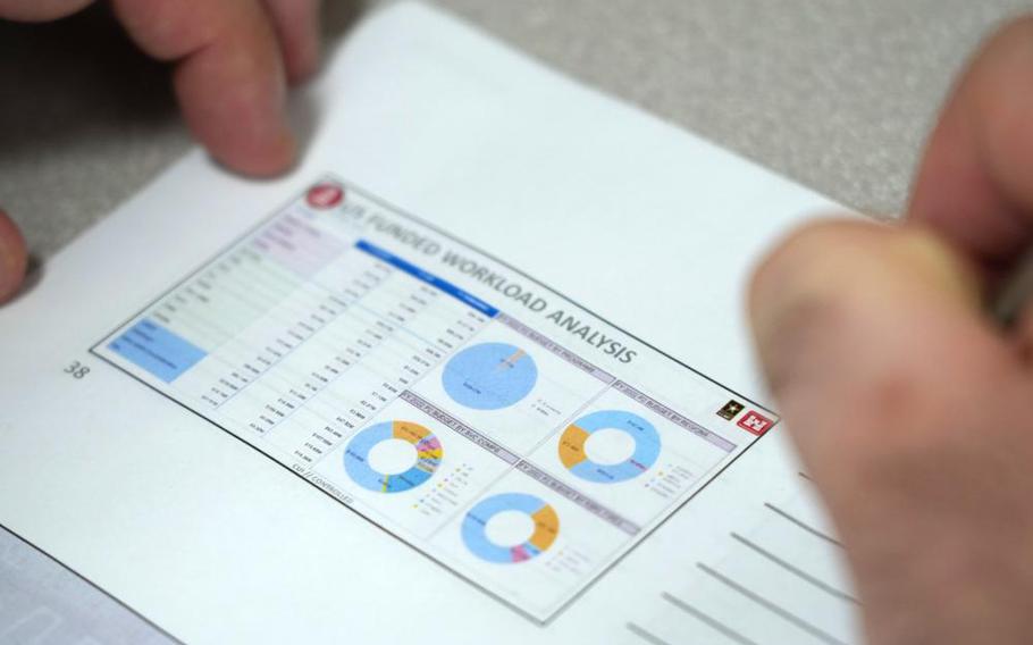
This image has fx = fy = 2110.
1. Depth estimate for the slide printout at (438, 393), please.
13.1 in, roughly.
